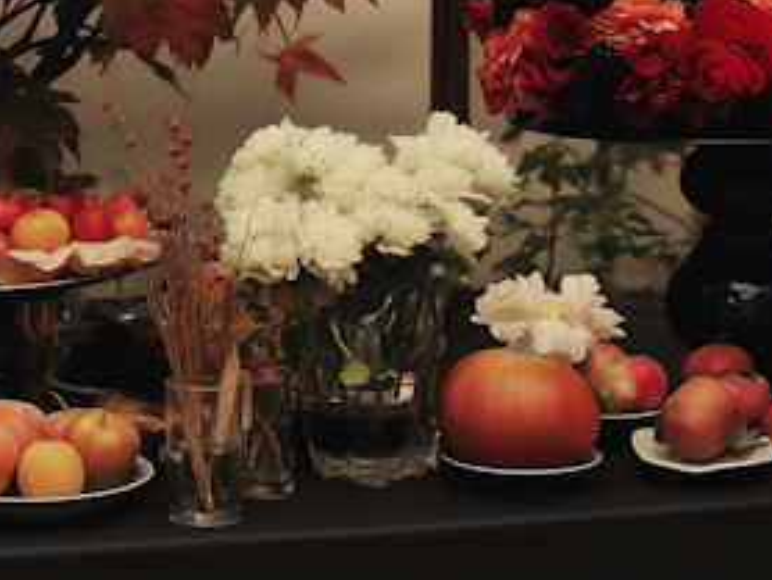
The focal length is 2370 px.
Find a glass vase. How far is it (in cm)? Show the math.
Location: (376, 373)
Endpoints: (354, 481), (395, 259)
Apparent span = √((395 - 354)² + (481 - 259)²) = 226 px
Physical span ≈ 17.4 cm
Distance = focal length × physical span / apparent span = 2370 × 17.4 / 226 = 182.5 cm
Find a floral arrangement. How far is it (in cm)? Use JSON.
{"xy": [728, 31], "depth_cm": 188.7}
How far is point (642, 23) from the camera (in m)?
1.915
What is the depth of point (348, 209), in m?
1.830
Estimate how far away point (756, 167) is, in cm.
200.1
